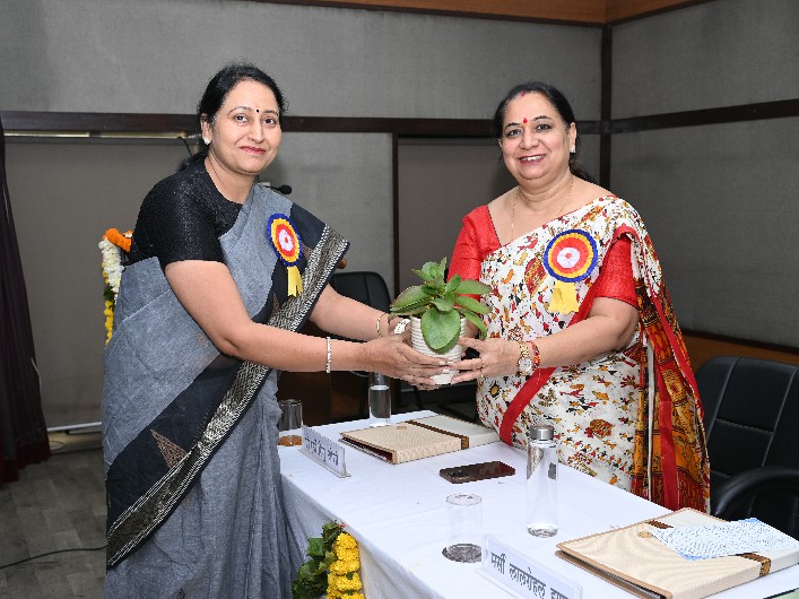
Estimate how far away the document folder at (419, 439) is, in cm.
203.6
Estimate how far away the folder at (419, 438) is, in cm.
203.6
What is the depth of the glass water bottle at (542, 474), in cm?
149.9
